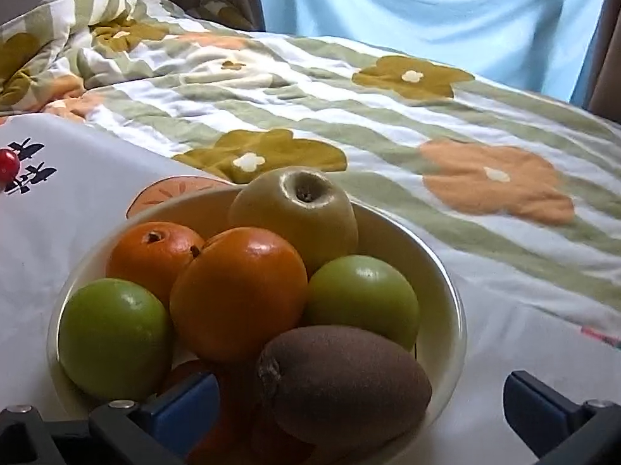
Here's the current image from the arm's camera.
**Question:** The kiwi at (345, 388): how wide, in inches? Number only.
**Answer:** 1.7

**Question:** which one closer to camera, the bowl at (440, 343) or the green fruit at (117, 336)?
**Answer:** green fruit

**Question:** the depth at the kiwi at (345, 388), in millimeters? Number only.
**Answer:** 152

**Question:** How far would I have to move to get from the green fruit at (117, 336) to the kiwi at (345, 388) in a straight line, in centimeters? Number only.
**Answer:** 9.0

